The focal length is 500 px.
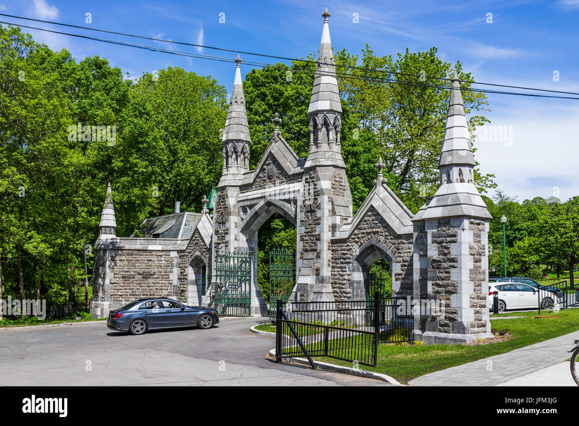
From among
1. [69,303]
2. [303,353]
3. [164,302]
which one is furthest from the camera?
[69,303]

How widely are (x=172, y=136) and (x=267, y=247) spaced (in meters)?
14.3

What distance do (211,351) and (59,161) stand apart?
1483cm

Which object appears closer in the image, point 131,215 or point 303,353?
point 303,353

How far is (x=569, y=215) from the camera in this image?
38438 mm

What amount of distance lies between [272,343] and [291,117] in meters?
18.5

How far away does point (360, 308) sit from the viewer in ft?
54.4

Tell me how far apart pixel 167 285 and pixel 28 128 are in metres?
10.2

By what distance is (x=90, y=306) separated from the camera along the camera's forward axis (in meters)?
27.4

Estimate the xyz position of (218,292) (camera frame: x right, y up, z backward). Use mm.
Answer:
(-3216, -3579, -22734)

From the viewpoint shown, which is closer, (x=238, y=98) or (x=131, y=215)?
(x=238, y=98)

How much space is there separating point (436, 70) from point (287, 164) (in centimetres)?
1552

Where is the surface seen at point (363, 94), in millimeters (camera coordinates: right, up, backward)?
(4827, 7698, -32688)

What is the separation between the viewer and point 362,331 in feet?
30.5

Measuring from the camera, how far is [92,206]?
92.7 feet

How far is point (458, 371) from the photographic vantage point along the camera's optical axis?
28.8 ft

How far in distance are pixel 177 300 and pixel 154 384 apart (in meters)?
19.1

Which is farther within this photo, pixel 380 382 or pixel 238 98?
pixel 238 98

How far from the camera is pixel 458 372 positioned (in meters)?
8.73

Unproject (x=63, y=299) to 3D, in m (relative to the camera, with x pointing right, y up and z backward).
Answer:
(-14.88, -5.69, -33.00)

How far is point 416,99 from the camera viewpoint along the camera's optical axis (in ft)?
104

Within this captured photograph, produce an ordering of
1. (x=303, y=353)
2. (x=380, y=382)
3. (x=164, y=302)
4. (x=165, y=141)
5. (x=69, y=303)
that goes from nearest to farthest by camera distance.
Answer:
(x=380, y=382), (x=303, y=353), (x=164, y=302), (x=69, y=303), (x=165, y=141)
